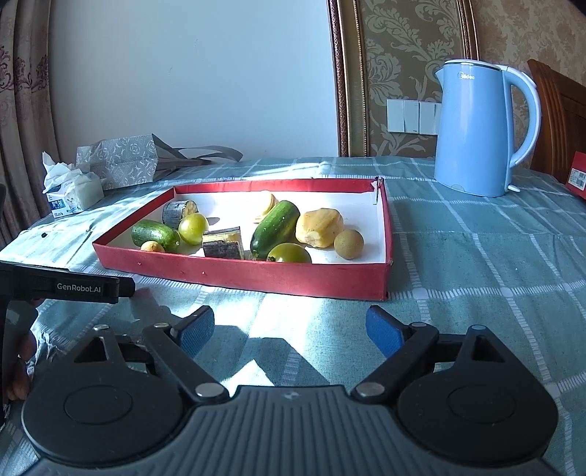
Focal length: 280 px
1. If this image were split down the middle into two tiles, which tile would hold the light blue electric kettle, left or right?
right
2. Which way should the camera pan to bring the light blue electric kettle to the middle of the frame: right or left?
right
